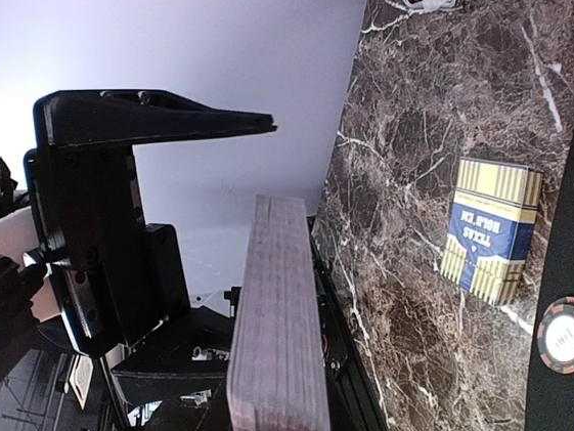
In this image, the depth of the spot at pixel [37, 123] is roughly 102 millimetres.
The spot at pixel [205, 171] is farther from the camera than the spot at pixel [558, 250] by 413 millimetres.
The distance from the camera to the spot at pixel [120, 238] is 148 millimetres.
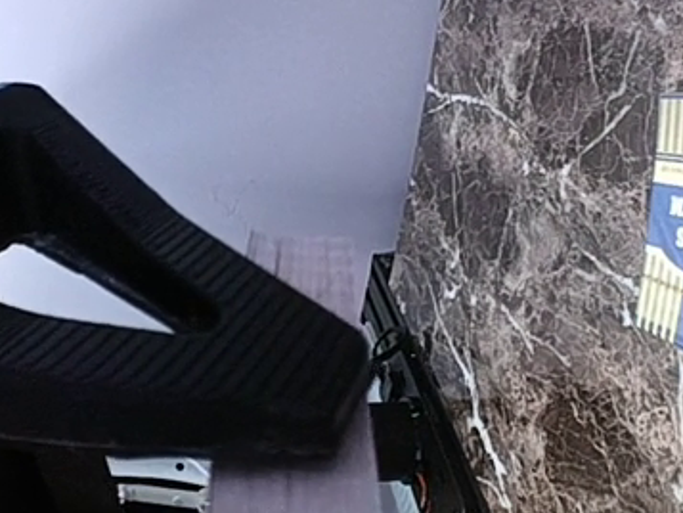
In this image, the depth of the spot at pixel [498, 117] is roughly 403 millimetres.
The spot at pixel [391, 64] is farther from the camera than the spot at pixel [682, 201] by 340 millimetres.
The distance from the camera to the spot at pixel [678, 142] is 217 millimetres.
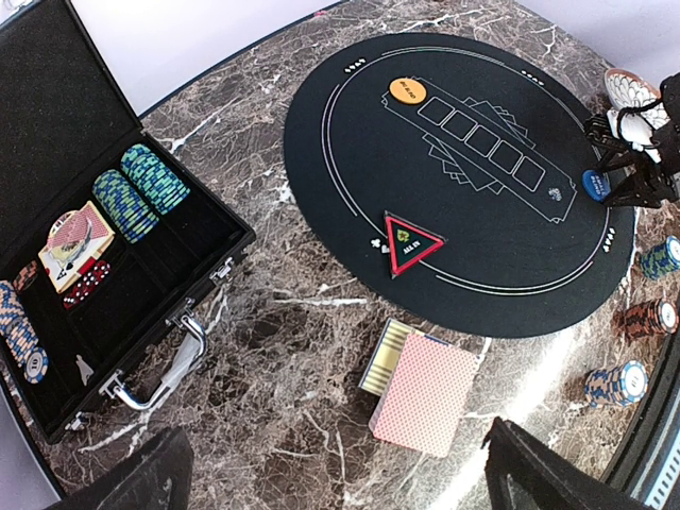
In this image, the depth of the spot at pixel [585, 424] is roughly 280 millimetres.
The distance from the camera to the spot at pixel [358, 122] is 418 millimetres.
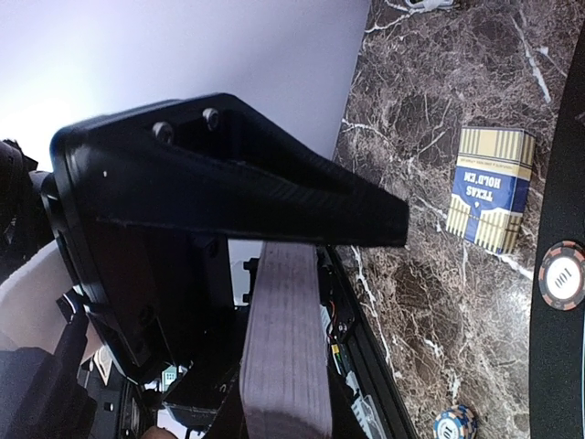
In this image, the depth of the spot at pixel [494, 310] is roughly 201 millimetres.
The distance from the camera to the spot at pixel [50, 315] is 88 millimetres.
